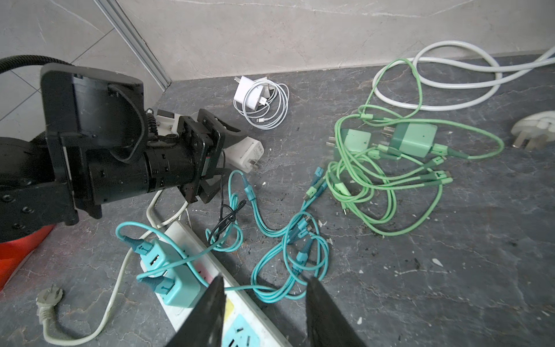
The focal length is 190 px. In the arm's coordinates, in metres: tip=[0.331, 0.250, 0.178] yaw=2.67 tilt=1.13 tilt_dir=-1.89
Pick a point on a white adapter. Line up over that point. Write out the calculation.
White adapter: pixel (243, 154)
Going straight down, the gripper lands at: (308, 308)
Gap right in the picture ≈ -0.079 m
Gap up in the picture ≈ 0.209 m
Picture right, in the arm's axes = (cos(yaw), sin(yaw)) = (cos(2.67), sin(2.67)) = (-0.891, 0.454)
Picture up, in the arm's axes = (-sin(yaw), cos(yaw)) = (-0.454, -0.891)
Move = gap right · picture right + gap up · picture up = -0.079 · (-0.891, 0.454) + 0.209 · (-0.454, -0.891) = (-0.024, -0.222) m
Target = tip + move = (0.331, 0.250) + (-0.024, -0.222) = (0.307, 0.028) m
Length of the move = √((-0.024)² + (-0.222)²) = 0.223 m
Already lined up (within 0.02 m)? 0.223 ≥ 0.02, so no
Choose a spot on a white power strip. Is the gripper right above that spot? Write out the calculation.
White power strip: pixel (243, 313)
Going straight down, the gripper lands at: (308, 308)
Gap right in the picture ≈ -0.066 m
Gap up in the picture ≈ -0.005 m
Picture right, in the arm's axes = (cos(yaw), sin(yaw)) = (cos(2.67), sin(2.67)) = (-0.891, 0.454)
Picture up, in the arm's axes = (-sin(yaw), cos(yaw)) = (-0.454, -0.891)
Move = gap right · picture right + gap up · picture up = -0.066 · (-0.891, 0.454) + (-0.005) · (-0.454, -0.891) = (0.061, -0.026) m
Target = tip + move = (0.331, 0.250) + (0.061, -0.026) = (0.392, 0.224) m
Length of the move = √(0.061² + (-0.026)²) = 0.066 m
Lined up (within 0.02 m)? 0.066 ≥ 0.02, so no
